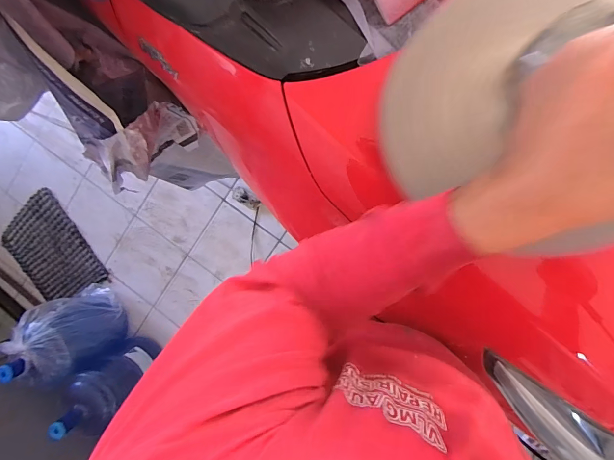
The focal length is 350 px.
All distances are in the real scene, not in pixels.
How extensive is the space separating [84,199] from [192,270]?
57.2 centimetres

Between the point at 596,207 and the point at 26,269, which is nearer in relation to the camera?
the point at 596,207

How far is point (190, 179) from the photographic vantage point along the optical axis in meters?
1.05

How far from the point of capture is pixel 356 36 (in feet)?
1.21

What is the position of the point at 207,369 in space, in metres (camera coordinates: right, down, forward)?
(-0.064, 0.090, 0.225)

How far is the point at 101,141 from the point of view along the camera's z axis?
62.8 centimetres

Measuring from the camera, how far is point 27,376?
1.16 metres

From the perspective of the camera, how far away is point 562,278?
56.1cm

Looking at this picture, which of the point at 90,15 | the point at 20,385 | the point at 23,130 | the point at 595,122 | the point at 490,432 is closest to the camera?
the point at 595,122

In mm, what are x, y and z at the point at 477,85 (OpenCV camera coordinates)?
(148, -126, 302)

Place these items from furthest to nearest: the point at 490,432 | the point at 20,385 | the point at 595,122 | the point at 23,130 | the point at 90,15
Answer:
the point at 23,130 → the point at 20,385 → the point at 90,15 → the point at 490,432 → the point at 595,122

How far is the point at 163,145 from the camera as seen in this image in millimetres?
818

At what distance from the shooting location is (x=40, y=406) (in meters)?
1.19

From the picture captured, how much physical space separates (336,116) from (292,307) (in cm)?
22.4

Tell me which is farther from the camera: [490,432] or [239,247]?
[239,247]

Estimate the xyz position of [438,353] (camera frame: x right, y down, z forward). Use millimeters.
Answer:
(164, 154, 440)

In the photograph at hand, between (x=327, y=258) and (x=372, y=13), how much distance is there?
10.42 inches

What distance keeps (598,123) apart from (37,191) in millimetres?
1939

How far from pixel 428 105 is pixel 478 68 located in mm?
50

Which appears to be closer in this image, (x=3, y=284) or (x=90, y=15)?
(x=90, y=15)

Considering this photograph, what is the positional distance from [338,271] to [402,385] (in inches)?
4.54

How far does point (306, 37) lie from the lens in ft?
1.23

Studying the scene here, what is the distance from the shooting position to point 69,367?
49.51 inches
